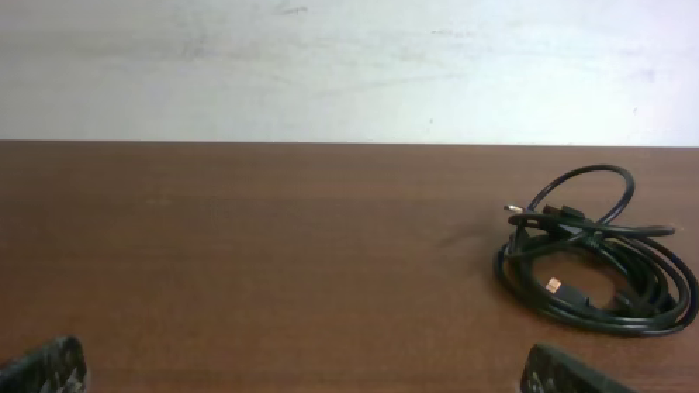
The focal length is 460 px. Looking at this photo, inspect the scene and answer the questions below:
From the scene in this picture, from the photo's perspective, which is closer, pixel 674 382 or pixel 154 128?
pixel 674 382

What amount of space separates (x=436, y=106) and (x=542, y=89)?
0.135 metres

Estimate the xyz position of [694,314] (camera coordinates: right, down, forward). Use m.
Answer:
(0.246, 0.085, 0.343)

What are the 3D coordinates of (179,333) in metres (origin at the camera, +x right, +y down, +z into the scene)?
(-0.123, 0.098, 0.319)

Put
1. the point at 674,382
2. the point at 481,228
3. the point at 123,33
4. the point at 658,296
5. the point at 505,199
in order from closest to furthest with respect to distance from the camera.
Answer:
the point at 674,382 → the point at 658,296 → the point at 481,228 → the point at 505,199 → the point at 123,33

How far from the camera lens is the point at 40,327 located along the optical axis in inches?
12.41

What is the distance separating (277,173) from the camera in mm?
544

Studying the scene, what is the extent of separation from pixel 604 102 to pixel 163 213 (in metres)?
0.565

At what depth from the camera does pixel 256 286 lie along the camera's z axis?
368mm

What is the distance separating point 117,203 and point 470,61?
45.2 centimetres

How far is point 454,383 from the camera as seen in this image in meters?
0.296

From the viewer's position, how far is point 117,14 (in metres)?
0.536

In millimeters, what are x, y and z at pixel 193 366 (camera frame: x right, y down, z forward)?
(-104, 113, 294)

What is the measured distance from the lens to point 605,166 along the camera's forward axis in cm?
52.6

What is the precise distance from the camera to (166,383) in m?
0.282

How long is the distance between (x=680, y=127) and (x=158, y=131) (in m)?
0.705

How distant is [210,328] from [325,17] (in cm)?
39.3

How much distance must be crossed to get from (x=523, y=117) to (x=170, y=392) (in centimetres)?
54.0

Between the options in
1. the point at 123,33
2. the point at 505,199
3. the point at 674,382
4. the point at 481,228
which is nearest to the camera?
the point at 674,382

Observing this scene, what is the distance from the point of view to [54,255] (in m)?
0.390

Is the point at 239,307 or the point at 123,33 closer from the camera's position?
the point at 239,307

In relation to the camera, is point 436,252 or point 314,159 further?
point 314,159

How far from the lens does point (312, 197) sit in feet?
1.628
